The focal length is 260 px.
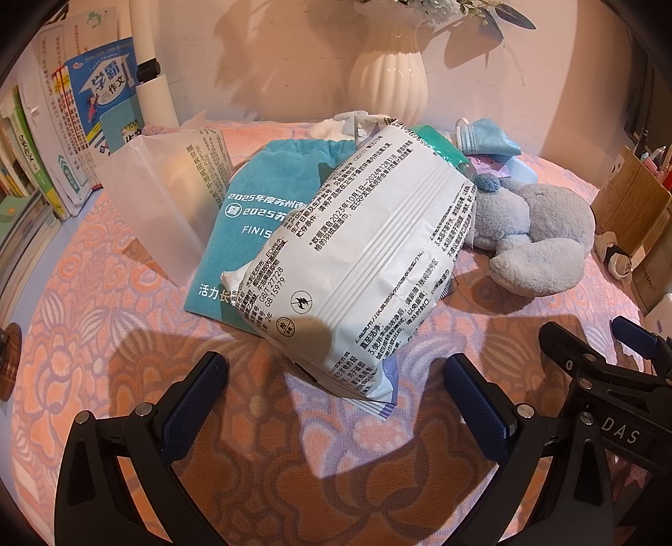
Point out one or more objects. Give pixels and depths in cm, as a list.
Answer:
- white printed wipes pack (360, 256): 7.1 cm
- white vase (388, 85): 20.5 cm
- teal towel (261, 214): 12.9 cm
- translucent bag (164, 201): 10.1 cm
- grey-blue plush toy (534, 234): 12.4 cm

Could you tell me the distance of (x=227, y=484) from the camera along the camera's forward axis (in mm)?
73

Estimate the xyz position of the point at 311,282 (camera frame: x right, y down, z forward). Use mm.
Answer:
(-6, 0, 71)

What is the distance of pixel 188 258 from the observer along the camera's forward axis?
0.13 meters

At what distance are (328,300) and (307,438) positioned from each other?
0.06m

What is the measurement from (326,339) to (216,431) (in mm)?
69

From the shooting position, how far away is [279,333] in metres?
0.07

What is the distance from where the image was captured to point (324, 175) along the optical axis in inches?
5.55

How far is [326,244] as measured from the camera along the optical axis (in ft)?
0.24

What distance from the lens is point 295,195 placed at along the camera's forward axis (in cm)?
13.5

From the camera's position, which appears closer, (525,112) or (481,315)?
(481,315)

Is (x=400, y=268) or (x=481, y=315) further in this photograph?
(x=481, y=315)

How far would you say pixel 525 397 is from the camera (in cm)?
9.3

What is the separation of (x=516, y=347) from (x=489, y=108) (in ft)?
1.20

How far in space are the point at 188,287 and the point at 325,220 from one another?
0.321 feet

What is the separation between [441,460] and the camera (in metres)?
0.08

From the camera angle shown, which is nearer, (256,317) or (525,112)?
(256,317)

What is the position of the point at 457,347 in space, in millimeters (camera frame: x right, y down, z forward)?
(60, 33, 112)
